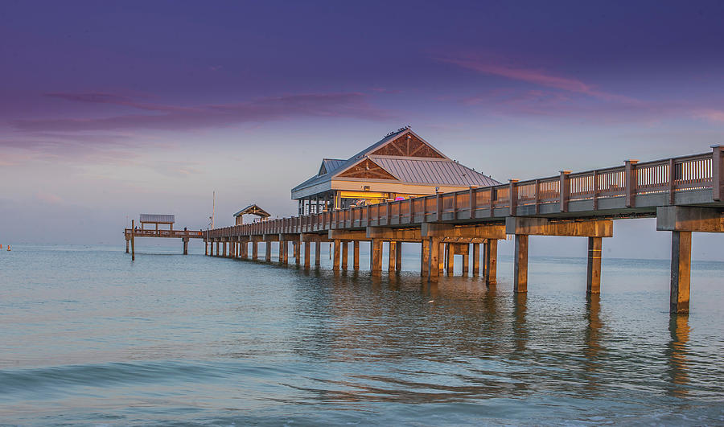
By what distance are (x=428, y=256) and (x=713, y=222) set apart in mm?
24362

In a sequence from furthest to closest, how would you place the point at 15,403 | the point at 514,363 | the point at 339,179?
the point at 339,179
the point at 514,363
the point at 15,403

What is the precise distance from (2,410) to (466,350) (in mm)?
9927

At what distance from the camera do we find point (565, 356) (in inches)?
628

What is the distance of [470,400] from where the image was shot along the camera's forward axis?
1142cm

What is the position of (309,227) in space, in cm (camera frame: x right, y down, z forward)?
(-476, 131, 6375)

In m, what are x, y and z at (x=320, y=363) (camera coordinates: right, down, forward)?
(-0.87, 3.15, 14.78)

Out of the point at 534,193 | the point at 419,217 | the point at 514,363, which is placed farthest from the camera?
the point at 419,217

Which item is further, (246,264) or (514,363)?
(246,264)

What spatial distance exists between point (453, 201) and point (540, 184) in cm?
800

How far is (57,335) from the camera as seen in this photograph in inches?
757

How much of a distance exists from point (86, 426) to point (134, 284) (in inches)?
1314

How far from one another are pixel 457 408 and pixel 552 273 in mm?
65030

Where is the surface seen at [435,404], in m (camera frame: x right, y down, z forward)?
(1.16, 3.01, 11.12)

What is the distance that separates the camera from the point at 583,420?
1030 cm

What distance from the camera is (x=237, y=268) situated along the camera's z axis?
214ft

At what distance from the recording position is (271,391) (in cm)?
1223

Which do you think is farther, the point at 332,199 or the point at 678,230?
the point at 332,199

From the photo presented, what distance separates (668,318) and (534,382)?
14.3 meters

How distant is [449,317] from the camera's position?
79.5ft

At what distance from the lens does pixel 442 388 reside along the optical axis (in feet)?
40.2

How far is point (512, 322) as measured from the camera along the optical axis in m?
22.7

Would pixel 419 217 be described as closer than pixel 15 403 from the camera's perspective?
No
